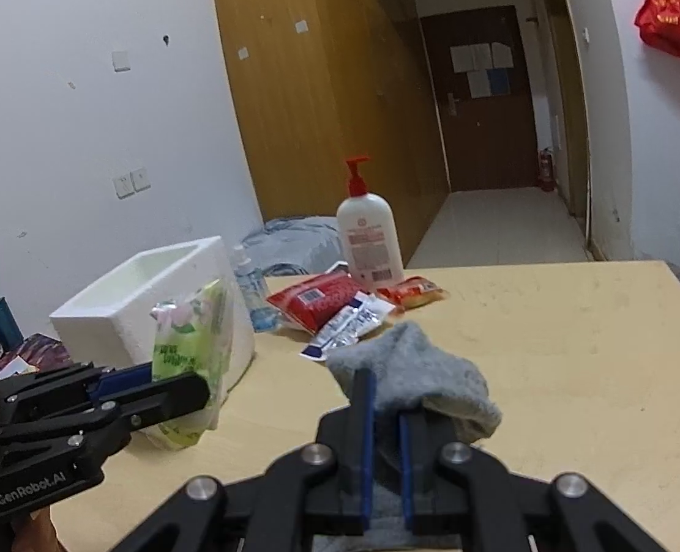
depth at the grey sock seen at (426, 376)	10.2 centimeters.
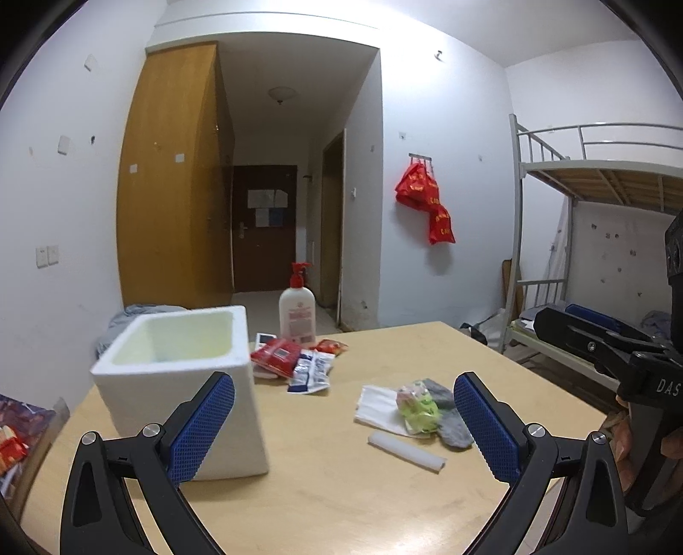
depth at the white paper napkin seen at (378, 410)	37.7 centimeters.
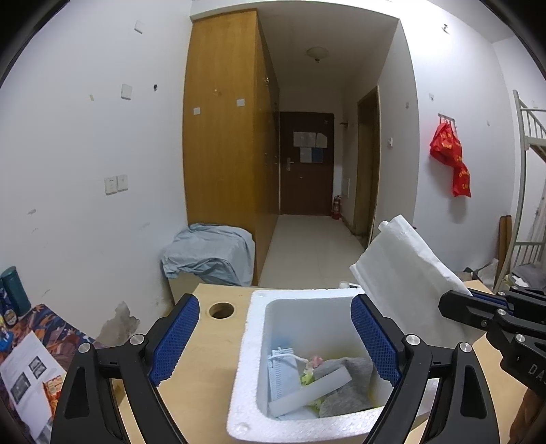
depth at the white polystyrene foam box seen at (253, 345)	17.2 centimeters.
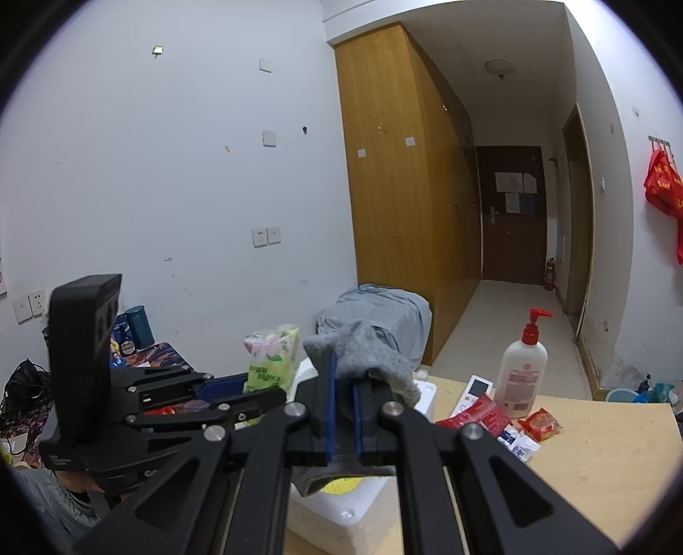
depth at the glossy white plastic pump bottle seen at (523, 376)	32.2 centimeters.
